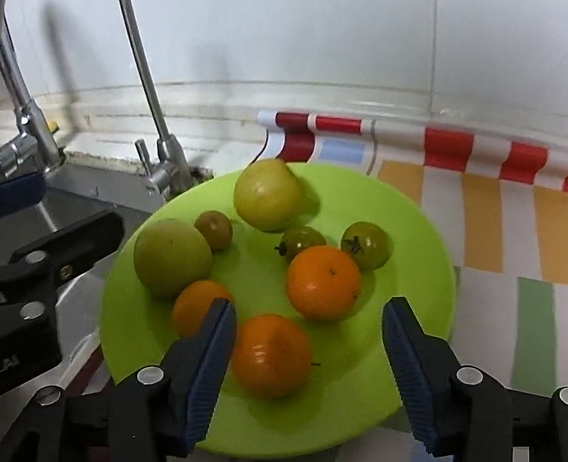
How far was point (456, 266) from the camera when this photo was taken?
0.218 metres

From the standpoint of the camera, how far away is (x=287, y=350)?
15.5 centimetres

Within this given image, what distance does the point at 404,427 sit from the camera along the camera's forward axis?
0.153m

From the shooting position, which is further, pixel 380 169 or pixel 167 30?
pixel 167 30

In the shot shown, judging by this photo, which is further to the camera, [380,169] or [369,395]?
[380,169]

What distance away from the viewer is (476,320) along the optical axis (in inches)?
7.36

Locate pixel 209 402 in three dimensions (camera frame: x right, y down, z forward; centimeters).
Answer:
(-2.0, 4.5, 8.6)

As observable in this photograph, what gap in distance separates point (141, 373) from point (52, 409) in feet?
0.083

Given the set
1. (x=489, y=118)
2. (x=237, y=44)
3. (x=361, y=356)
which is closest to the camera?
(x=361, y=356)

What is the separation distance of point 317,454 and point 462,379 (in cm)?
10.9

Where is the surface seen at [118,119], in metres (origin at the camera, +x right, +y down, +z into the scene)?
(-0.225, -0.146, 0.438)

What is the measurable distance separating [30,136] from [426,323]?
0.513m

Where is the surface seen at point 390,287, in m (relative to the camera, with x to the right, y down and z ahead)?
(0.062, 0.034, 0.206)

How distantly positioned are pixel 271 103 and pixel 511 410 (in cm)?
32.6

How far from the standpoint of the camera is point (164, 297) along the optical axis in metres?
0.213

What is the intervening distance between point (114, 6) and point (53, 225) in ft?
0.858

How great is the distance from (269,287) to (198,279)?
0.044 m

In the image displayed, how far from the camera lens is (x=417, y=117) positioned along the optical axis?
0.927 ft

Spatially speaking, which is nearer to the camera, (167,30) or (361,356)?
(361,356)

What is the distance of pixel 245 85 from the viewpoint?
1.131ft

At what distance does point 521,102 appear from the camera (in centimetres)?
24.0

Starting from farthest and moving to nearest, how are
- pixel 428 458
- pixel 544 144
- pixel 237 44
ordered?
pixel 237 44
pixel 544 144
pixel 428 458

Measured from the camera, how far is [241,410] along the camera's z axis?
0.531 ft
